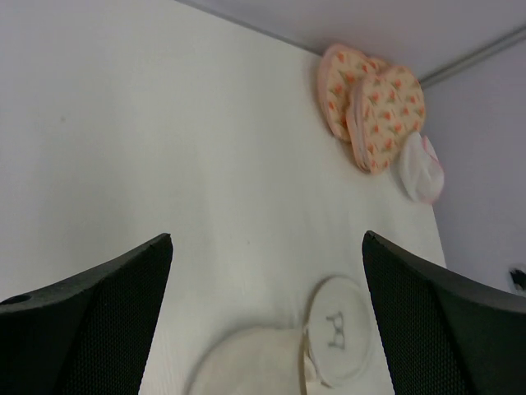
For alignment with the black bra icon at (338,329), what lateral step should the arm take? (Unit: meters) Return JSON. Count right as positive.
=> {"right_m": 0.113}
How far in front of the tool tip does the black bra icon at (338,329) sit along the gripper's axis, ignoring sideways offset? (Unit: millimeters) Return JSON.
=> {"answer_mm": 84}
